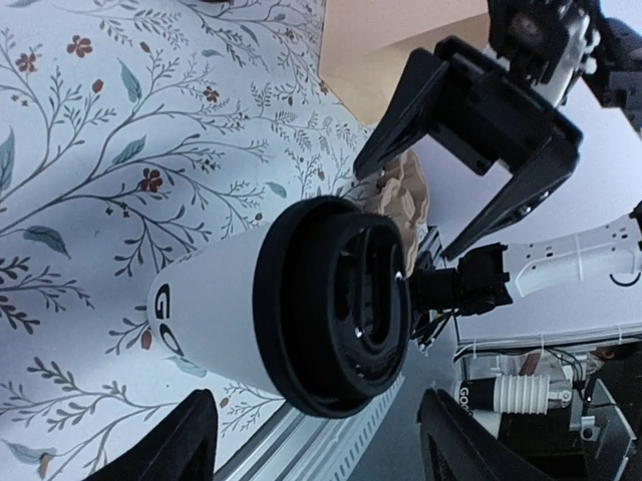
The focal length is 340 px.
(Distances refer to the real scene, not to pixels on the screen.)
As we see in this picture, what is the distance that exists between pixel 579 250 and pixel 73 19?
526mm

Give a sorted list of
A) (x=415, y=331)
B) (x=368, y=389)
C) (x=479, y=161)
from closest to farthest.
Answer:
(x=368, y=389) < (x=479, y=161) < (x=415, y=331)

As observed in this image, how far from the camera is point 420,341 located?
504mm

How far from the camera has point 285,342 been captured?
100 millimetres

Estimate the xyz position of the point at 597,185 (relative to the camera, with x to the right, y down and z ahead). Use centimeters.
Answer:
(53.5, -9.6, 50.1)

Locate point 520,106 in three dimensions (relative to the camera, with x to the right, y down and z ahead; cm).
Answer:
(10.6, -6.8, 15.0)

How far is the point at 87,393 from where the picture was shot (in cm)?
13.1

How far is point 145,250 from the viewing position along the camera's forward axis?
0.175m

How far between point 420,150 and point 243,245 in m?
0.595

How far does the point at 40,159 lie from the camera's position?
0.128 meters

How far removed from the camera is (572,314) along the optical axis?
0.577m

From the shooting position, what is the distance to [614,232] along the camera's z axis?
31.0cm

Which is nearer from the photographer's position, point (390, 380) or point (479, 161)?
point (390, 380)

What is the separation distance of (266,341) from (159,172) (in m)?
0.140

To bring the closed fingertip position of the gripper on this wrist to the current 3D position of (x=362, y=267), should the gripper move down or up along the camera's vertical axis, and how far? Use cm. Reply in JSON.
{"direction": "up", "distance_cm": 4.1}

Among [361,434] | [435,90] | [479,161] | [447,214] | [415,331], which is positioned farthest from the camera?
[447,214]

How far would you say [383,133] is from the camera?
16.6 centimetres

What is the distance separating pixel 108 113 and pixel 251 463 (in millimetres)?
247

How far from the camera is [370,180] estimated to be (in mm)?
437

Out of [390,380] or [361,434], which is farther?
[361,434]

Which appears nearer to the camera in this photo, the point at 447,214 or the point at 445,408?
the point at 445,408

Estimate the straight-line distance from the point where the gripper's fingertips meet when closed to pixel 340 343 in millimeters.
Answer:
21

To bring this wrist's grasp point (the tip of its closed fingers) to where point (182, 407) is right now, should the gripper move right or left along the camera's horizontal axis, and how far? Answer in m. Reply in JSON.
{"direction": "left", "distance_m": 0.037}

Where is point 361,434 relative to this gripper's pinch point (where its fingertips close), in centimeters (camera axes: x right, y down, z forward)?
(4.7, 16.4, 23.3)

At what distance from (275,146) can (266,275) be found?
0.671ft

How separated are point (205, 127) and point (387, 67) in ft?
0.748

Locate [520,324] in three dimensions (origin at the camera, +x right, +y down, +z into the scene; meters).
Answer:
(0.442, 0.194, 0.644)
